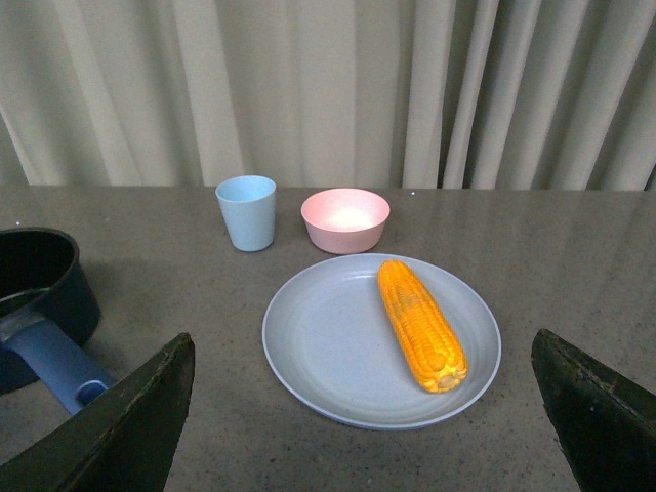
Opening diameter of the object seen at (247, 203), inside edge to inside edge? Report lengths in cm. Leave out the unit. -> 7
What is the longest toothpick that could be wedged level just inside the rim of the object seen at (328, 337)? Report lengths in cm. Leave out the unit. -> 21
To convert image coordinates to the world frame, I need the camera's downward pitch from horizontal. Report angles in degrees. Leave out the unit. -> 33
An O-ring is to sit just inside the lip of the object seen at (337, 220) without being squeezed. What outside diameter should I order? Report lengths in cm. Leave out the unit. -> 11
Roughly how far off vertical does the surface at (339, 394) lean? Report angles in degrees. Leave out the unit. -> 86
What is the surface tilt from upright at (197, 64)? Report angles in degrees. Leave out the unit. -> 3
